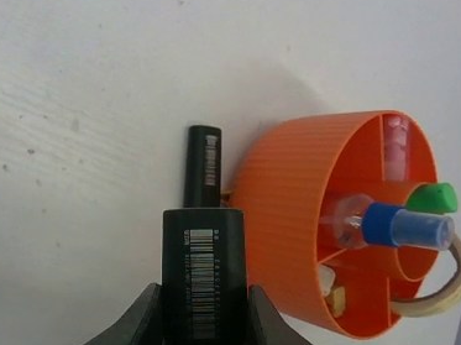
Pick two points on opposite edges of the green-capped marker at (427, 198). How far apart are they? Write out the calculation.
Real size ≈ 2.9 cm
Edges: (408, 198), (456, 198)
Size in pixels = 456 - 408 = 48 px
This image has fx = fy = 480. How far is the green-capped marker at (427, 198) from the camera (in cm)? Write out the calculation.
Depth = focal length × real size / size in pixels = 480 × 2.9 / 48 = 29.0 cm
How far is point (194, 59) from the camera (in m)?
0.310
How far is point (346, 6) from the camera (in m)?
0.406
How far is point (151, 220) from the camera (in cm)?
30.4
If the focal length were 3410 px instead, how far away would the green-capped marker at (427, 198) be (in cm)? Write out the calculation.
Depth = focal length × real size / size in pixels = 3410 × 2.9 / 48 = 206.0 cm
